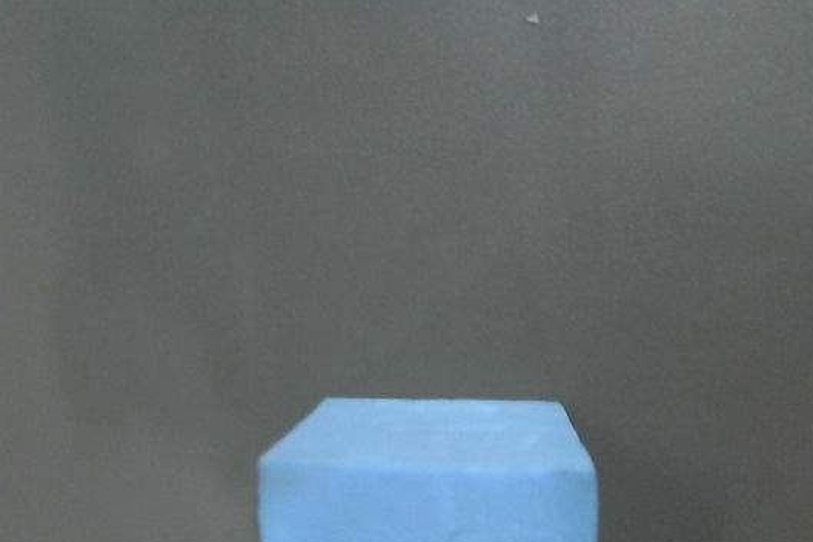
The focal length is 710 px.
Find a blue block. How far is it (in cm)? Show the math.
Location: (380, 487)
Edges: (260, 487), (595, 487)
Apparent span = 595 − 260 = 335 px
Actual span ≈ 6.1 cm
Distance from the camera = focal length × actual span / apparent span = 710 × 6.1 / 335 = 12.9 cm
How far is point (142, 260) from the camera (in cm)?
19.8
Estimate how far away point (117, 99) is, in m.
0.202
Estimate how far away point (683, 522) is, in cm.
17.8
